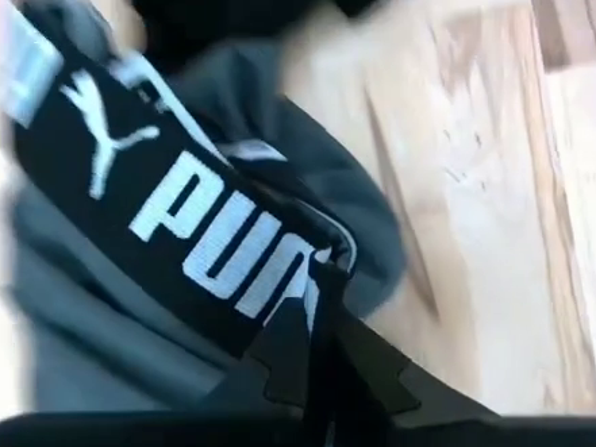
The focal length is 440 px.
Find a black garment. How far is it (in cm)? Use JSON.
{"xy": [188, 24], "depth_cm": 18.6}
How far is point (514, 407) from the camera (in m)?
0.183
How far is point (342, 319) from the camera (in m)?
0.092
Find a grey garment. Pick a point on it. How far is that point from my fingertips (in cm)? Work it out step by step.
Where the fingertips would meet: pixel (315, 319), depth ≈ 10.9 cm
Grey garment: pixel (225, 87), depth ≈ 18.1 cm
Ahead = object depth - fingertip depth = 18.1 - 10.9 = 7.2 cm
Right of the fingertips ≈ -3.1 cm
Down from the fingertips ≈ -8.4 cm
Total distance = sqrt(ahead^2 + right^2 + down^2) = sqrt(7.2^2 + (-3.1)^2 + (-8.4)^2) = 11.5 cm
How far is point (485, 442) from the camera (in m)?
0.038
